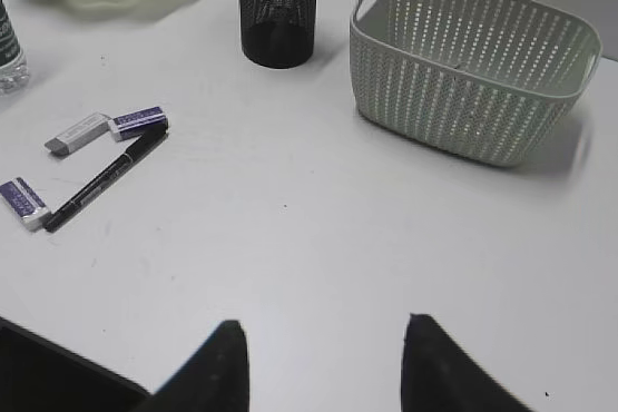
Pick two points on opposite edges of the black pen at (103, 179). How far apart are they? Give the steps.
Physical span ≈ 13.5 cm
Endpoints: (48, 230), (165, 124)
Apparent span = √((165 − 48)² + (230 − 124)²) = 158 px
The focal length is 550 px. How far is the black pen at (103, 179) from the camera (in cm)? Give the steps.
Depth = focal length × physical span / apparent span = 550 × 13.5 / 158 = 47.0 cm
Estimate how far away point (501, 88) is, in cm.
42.0
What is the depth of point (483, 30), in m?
0.541
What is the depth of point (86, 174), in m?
0.450
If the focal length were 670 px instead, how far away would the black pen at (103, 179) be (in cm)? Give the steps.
Depth = focal length × physical span / apparent span = 670 × 13.5 / 158 = 57.2 cm
